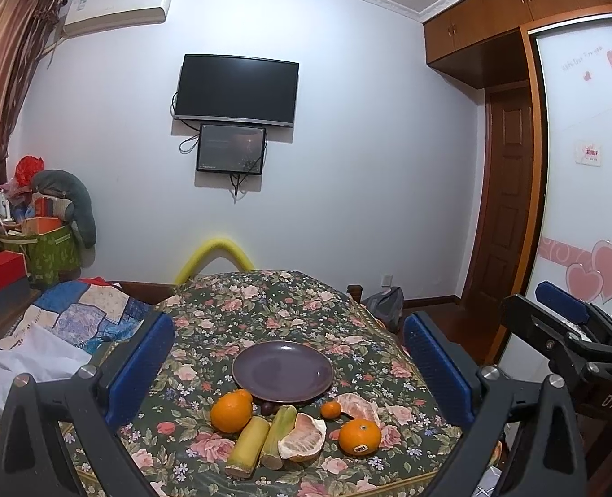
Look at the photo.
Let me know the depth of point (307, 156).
168.3cm
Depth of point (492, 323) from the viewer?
187.1cm
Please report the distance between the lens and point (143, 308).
99.3cm
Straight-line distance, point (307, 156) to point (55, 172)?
165.0cm
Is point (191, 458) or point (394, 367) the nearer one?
point (191, 458)
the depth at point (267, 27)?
138.0cm
